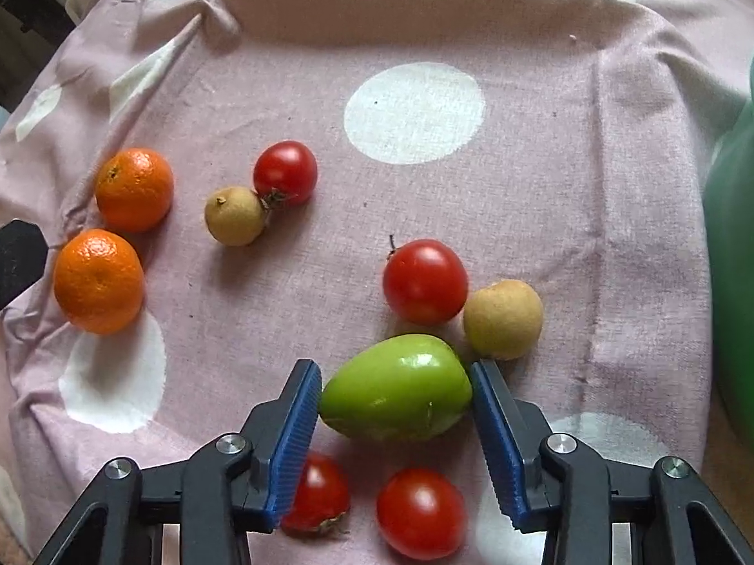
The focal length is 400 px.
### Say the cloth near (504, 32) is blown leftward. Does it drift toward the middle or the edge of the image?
the middle

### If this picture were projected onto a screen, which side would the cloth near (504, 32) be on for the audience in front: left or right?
right

